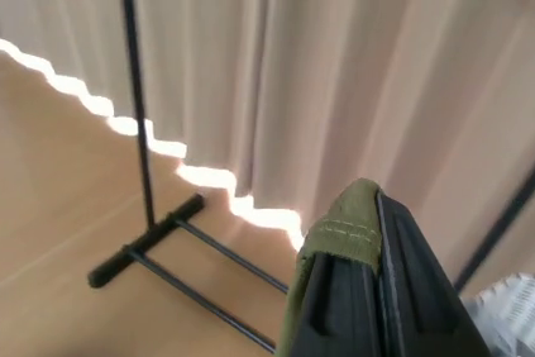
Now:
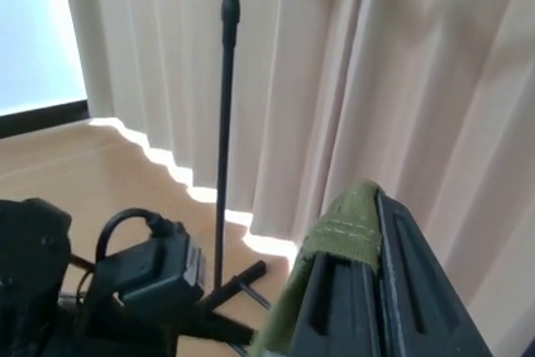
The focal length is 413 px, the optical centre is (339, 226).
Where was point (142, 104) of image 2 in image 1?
[34, 20]
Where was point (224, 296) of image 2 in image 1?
[160, 234]
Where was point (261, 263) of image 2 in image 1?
[197, 197]
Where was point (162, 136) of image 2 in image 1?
[68, 62]
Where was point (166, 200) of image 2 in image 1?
[84, 134]
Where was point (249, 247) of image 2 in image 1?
[184, 179]
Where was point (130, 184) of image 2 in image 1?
[37, 118]
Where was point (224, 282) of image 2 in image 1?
[158, 220]
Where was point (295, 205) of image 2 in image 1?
[229, 131]
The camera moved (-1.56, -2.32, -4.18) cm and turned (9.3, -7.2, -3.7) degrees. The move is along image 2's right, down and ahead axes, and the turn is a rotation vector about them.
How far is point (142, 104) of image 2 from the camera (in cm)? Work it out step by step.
In image 1: (34, 20)
Lens distortion: too large to triangulate
Depth ≈ 141.1 cm
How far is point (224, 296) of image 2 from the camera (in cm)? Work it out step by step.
In image 1: (160, 234)
Lens distortion: small
Without the rotation = (160, 234) rotated by (-9.3, 7.2, 3.7) degrees = (215, 290)
Disparity in x = 215 − 224 = -9 px, too small to triangulate
Depth ≈ 120.4 cm
